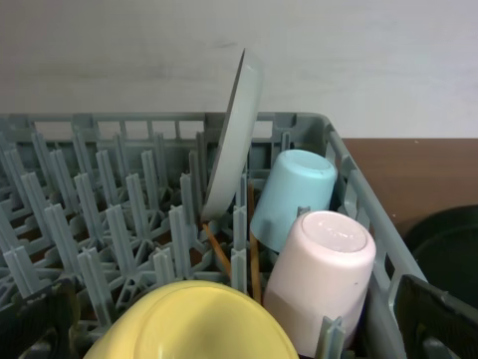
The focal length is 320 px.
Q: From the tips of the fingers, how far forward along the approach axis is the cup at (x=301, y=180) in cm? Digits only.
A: 18.6
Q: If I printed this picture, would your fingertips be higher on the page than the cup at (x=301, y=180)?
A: no
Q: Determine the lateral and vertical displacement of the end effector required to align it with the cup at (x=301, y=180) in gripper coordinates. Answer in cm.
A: right by 5.6 and down by 5.5
